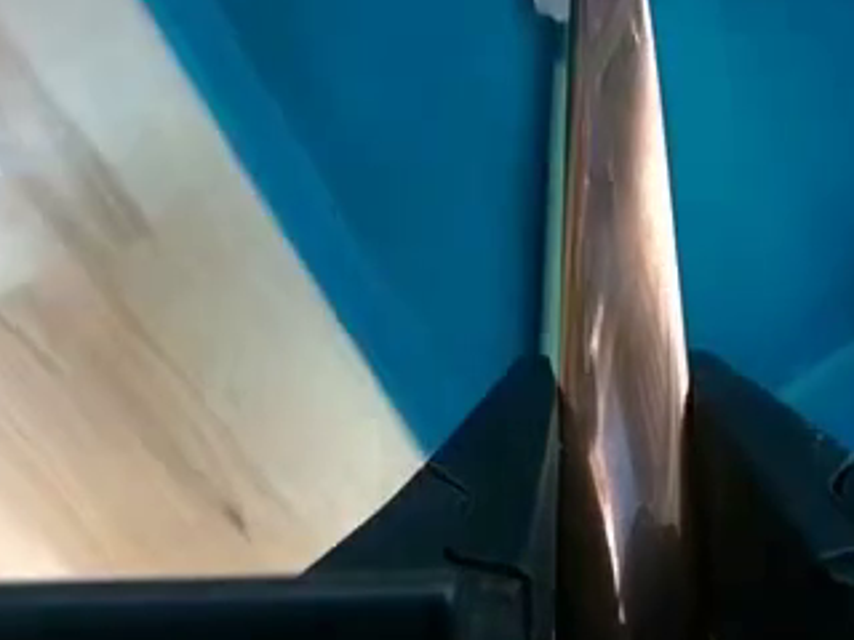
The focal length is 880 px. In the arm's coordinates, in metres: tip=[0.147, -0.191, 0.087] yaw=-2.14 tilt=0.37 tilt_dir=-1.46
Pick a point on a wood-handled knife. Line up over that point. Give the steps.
Wood-handled knife: at (615, 236)
Going straight down, the gripper lands at: (470, 283)
Offset right in the image ≈ -0.006 m (measured in the arm's xy plane; from this camera angle, the point appears right of the landing spot)
Offset up in the image ≈ 0.022 m
Image right, in the arm's axes = (cos(yaw), sin(yaw)) = (cos(-2.14), sin(-2.14)) = (-0.539, -0.842)
Image up, in the arm's axes = (-sin(yaw), cos(yaw)) = (0.842, -0.539)
Move = offset right · image right + offset up · image up = -0.006 · (-0.539, -0.842) + 0.022 · (0.842, -0.539) = (0.022, -0.007) m
Target = tip + move = (0.147, -0.191) + (0.022, -0.007) = (0.169, -0.198) m
Distance to move = √(0.022² + (-0.007)²) = 0.023 m
Lined up already (within 0.02 m)? 0.023 ≥ 0.02, so no
